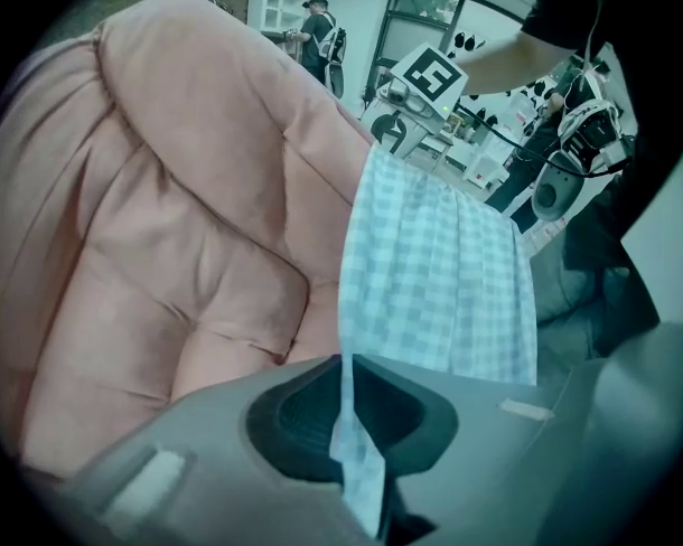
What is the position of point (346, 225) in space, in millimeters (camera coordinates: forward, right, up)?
(184, 6, 53)

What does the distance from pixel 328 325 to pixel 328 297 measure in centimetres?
4.4

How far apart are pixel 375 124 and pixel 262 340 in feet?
1.109

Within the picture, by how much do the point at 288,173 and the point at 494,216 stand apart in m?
0.259

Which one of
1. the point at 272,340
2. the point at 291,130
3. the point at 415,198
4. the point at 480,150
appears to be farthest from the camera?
the point at 480,150

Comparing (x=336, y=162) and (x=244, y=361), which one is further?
(x=244, y=361)

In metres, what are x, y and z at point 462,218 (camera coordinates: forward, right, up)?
(0.177, 0.149, 0.066)

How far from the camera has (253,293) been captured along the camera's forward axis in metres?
0.190

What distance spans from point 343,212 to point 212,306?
6.95 inches

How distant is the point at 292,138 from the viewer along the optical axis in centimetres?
13.5

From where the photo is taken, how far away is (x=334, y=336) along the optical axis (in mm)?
254

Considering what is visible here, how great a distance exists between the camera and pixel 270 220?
0.608 feet

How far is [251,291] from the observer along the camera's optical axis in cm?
18.8

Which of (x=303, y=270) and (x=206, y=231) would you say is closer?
(x=206, y=231)

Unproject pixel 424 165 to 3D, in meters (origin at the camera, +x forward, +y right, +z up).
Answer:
(1.718, 1.011, 1.307)

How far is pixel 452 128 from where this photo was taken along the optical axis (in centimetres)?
166.9

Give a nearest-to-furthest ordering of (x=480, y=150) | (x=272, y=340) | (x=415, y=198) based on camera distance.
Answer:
(x=415, y=198) < (x=272, y=340) < (x=480, y=150)

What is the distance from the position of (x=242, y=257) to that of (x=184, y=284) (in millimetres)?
69

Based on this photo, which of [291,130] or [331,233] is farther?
[331,233]

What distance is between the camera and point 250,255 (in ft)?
0.613

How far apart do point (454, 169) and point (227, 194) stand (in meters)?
2.765

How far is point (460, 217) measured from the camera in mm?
177

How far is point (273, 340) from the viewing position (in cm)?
21.1
